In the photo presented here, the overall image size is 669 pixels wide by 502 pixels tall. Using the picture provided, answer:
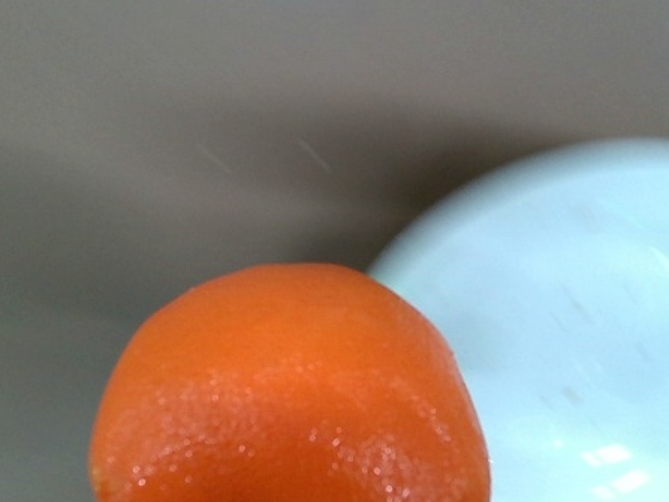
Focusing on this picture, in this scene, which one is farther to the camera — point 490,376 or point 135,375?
point 490,376

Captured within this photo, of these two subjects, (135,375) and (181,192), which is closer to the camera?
(135,375)

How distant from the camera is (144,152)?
23.9 centimetres

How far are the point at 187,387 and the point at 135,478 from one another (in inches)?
0.67

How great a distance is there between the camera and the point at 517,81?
0.754 ft

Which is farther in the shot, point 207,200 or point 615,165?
point 207,200

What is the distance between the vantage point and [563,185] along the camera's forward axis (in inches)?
8.56

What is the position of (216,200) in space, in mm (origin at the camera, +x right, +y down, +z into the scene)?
(-50, -22, 249)

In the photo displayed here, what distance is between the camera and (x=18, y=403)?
0.294m

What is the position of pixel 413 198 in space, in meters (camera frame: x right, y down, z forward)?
(0.034, -0.022, 0.250)

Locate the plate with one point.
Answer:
(609,346)

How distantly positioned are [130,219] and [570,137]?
0.190 meters

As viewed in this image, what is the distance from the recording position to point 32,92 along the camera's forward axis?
22.8cm

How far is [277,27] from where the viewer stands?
0.220 metres

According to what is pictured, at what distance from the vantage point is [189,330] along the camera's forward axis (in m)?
0.102

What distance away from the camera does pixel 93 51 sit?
0.729 feet

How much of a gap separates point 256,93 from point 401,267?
89mm

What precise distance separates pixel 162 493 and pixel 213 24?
17.8 centimetres
